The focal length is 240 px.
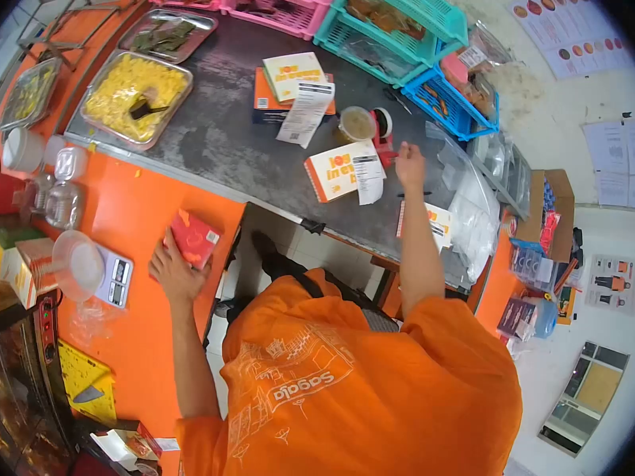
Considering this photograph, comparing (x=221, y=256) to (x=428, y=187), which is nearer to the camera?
(x=221, y=256)

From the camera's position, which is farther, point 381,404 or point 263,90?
point 263,90

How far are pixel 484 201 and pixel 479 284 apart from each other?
39.3 centimetres

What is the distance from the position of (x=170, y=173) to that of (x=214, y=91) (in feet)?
0.786

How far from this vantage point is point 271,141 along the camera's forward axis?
22.06 inches

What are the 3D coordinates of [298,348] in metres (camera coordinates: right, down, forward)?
(-0.027, 0.162, 0.331)

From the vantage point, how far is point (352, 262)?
1.442 metres

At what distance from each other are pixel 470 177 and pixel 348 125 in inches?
20.34

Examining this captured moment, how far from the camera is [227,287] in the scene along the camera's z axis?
51.39 inches

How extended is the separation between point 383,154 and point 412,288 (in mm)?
353

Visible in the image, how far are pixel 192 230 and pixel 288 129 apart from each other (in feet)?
0.979

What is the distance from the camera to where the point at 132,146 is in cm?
43.6

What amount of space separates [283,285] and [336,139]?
1.264ft

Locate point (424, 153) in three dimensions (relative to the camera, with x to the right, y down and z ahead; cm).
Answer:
(35.3, -27.8, 71.2)

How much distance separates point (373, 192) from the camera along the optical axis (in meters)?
0.577

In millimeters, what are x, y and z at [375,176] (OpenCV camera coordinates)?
(143, -151, 576)

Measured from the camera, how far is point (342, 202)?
633mm

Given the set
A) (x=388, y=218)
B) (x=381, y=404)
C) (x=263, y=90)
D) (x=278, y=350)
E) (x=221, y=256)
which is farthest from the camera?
(x=388, y=218)

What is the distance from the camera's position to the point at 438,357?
21.3cm

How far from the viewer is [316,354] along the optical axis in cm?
29.6

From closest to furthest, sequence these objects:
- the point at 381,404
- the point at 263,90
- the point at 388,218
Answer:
the point at 381,404, the point at 263,90, the point at 388,218

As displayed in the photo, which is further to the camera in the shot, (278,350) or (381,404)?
(278,350)

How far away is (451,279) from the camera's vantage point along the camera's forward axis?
0.782 m
